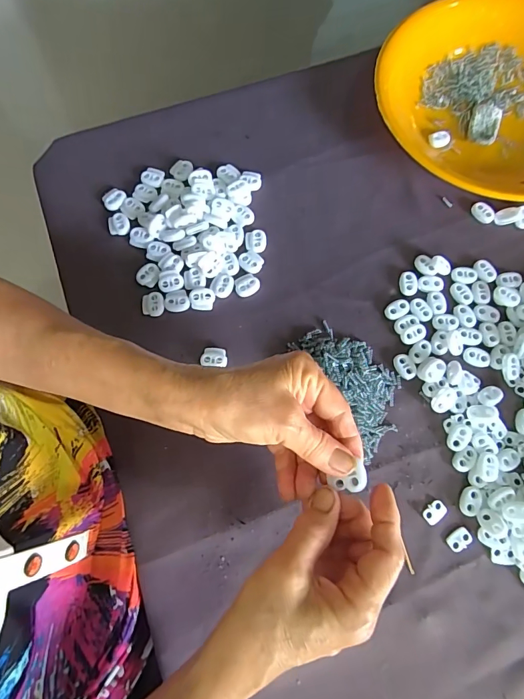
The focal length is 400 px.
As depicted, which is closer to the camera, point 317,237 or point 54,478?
point 54,478

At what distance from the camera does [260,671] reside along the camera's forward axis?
0.627 ft

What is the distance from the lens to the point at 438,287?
1.159 feet

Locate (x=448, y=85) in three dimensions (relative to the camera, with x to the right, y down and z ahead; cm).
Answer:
(19.6, -27.5, 42.1)

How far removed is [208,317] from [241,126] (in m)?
0.210

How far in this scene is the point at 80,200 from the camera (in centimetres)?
39.9

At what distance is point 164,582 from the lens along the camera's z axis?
0.291m

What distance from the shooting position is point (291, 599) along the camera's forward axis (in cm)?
19.8

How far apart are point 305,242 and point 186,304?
0.126m

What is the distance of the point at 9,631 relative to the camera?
20.3cm

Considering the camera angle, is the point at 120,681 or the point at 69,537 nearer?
the point at 69,537

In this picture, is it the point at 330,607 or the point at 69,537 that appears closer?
the point at 330,607

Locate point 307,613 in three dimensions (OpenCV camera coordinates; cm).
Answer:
(2.4, 13.5, 19.6)

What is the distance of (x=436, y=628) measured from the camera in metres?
0.276

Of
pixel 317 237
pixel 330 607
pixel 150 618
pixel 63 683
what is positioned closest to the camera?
pixel 330 607

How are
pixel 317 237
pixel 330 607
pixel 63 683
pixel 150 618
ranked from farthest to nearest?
pixel 317 237 > pixel 150 618 > pixel 63 683 > pixel 330 607

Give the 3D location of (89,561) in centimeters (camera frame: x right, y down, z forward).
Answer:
(-11.3, 14.0, 25.8)

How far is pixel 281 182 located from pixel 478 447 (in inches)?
11.82

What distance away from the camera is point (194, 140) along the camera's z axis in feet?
1.337

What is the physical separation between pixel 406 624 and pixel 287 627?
0.136 metres

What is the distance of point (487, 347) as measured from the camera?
1.103 ft

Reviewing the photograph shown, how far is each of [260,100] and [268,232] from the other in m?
0.154

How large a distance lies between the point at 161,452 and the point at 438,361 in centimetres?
24.5
